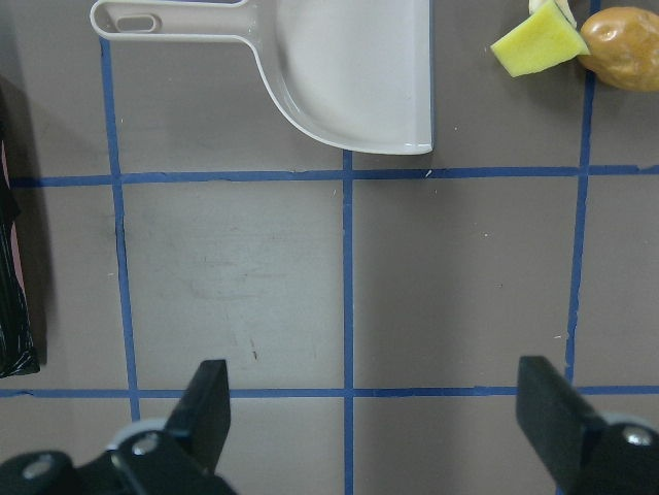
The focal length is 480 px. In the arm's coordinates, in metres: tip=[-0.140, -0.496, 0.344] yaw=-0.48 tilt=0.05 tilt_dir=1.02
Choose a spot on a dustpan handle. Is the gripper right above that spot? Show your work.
Dustpan handle: pixel (117, 20)
Going straight down, the gripper lands at: (355, 233)
Offset right in the image ≈ -0.193 m
Offset up in the image ≈ 0.188 m
Image right, in the arm's axes = (cos(yaw), sin(yaw)) = (cos(-0.48), sin(-0.48)) = (0.887, -0.462)
Image up, in the arm's axes = (-sin(yaw), cos(yaw)) = (0.462, 0.887)
Move = offset right × image right + offset up × image up = -0.193 × (0.887, -0.462) + 0.188 × (0.462, 0.887) = (-0.084, 0.256) m
New position = tip + move = (-0.140, -0.496) + (-0.084, 0.256) = (-0.224, -0.240) m
Distance to move = √((-0.084)² + 0.256²) = 0.269 m
Lined up (within 0.02 m)? 0.269 ≥ 0.02, so no
